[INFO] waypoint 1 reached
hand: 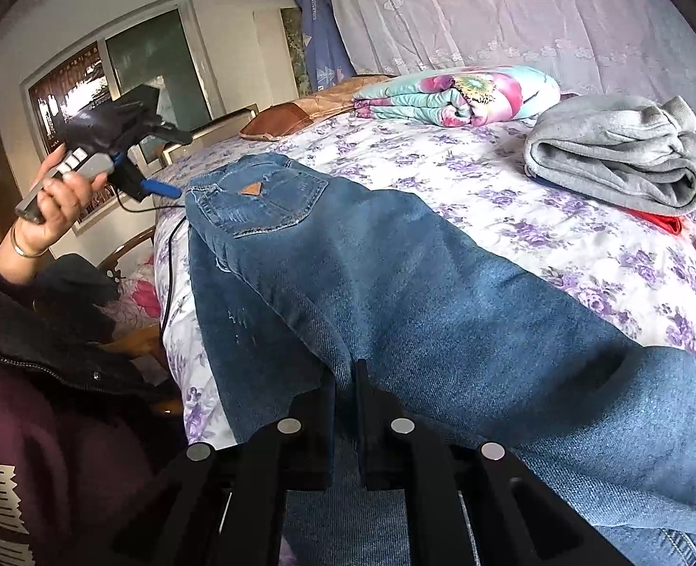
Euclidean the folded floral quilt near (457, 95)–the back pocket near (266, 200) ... 468 mm
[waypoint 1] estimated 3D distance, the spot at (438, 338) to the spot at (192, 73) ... 2169 mm
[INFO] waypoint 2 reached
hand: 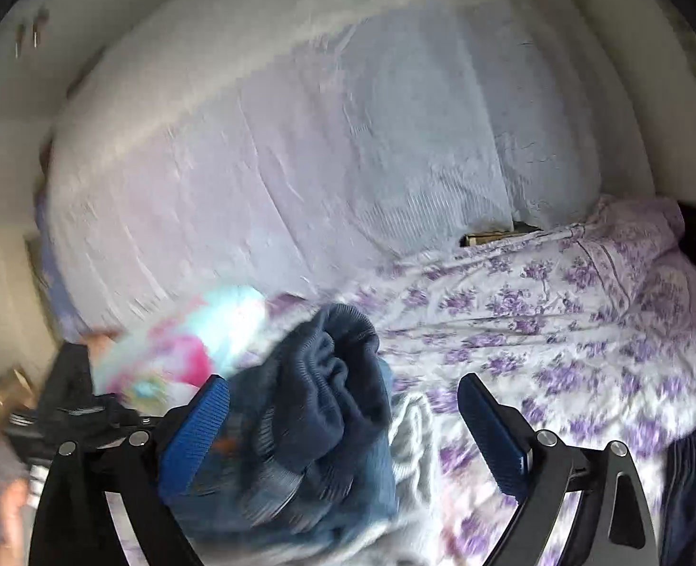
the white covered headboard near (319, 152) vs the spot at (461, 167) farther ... the white covered headboard near (319, 152)
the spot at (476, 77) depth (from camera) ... 449 mm
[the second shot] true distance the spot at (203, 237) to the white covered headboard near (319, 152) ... 388 mm
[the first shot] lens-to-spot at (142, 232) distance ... 810 mm
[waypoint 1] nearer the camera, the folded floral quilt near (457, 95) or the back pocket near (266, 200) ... the back pocket
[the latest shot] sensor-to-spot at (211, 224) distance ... 713 mm
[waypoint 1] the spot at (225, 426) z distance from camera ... 143 mm
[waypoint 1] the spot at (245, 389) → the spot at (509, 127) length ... 648 mm
